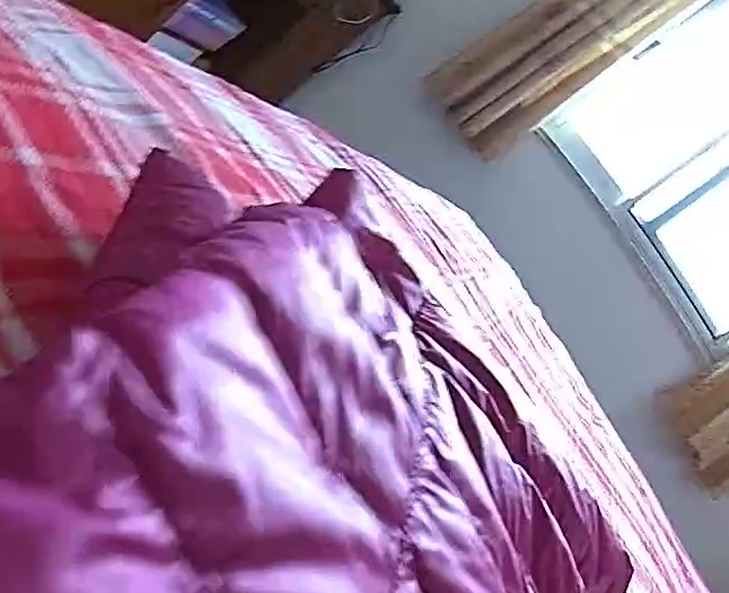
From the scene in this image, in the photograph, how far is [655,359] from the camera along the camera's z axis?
78.94 inches

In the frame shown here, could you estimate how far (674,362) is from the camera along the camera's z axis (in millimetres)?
1989

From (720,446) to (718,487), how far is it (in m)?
0.134

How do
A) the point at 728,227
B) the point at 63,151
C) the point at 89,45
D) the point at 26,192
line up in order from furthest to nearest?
the point at 728,227 > the point at 89,45 > the point at 63,151 > the point at 26,192

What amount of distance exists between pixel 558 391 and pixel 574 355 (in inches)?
50.93

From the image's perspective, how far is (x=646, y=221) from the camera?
2.076 m

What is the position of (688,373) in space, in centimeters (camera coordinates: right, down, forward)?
(101.4, 20.3, 197.6)

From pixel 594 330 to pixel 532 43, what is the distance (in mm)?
908

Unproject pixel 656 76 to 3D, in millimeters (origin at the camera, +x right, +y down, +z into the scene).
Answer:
(959, -760, 2069)

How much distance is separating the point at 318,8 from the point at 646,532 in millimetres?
1688

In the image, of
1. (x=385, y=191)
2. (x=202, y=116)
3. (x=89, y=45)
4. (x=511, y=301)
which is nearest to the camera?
(x=89, y=45)

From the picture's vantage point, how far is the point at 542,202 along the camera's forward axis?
2.110 meters

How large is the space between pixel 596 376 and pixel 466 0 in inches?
50.73

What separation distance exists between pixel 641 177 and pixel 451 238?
1.477 meters

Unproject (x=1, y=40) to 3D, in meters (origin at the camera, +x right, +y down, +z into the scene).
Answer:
(-0.139, -0.108, 0.234)

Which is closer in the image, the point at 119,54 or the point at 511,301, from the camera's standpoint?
the point at 119,54

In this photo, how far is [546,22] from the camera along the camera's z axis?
1.989m

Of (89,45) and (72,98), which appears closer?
(72,98)

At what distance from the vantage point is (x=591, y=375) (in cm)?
206.1

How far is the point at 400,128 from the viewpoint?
222.9 cm

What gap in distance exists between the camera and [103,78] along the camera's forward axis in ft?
0.935

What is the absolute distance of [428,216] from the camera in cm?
84.8

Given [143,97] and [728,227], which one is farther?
[728,227]
